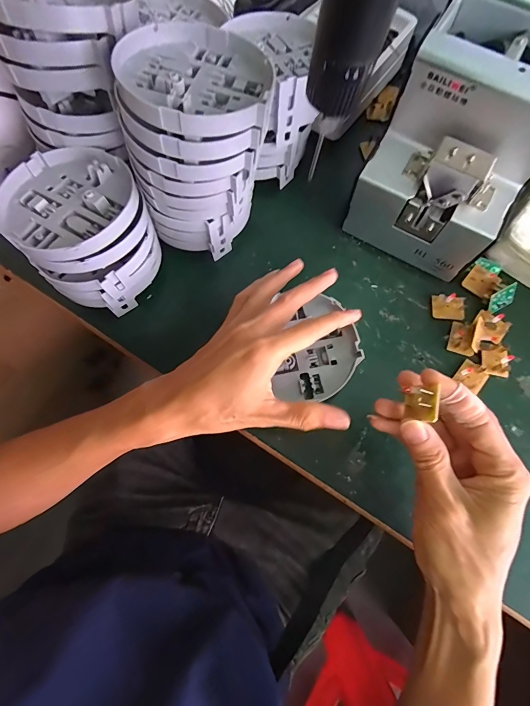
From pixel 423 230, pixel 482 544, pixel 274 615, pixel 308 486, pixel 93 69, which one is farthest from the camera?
pixel 308 486

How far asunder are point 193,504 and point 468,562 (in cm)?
35.5

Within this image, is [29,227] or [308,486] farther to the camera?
[308,486]

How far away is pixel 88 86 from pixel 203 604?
459 millimetres

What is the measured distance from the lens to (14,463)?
0.267m

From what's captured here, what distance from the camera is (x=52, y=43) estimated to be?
0.767 feet

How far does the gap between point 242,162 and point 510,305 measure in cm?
29.0

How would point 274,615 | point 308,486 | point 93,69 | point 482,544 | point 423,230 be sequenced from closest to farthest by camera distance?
point 482,544 → point 93,69 → point 423,230 → point 274,615 → point 308,486

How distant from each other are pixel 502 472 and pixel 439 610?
102mm

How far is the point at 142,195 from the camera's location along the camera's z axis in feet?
0.963

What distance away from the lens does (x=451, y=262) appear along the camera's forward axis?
0.322 meters

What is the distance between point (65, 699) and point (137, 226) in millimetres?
312

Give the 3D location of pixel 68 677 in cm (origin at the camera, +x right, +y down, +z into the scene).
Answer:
(-11.9, 19.6, 20.8)

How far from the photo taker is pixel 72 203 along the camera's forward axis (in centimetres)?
27.8

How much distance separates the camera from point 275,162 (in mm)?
351

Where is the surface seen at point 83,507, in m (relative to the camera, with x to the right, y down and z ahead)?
(-0.240, 0.204, 0.454)

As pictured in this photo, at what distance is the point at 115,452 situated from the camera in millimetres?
268

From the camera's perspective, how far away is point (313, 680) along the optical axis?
0.816m

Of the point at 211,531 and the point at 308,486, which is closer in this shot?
the point at 211,531

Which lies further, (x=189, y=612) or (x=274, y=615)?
(x=274, y=615)

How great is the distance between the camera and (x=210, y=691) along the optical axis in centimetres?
27.6

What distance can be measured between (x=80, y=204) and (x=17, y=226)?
48mm

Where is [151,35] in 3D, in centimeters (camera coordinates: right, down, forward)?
(-8.0, -22.4, 24.4)
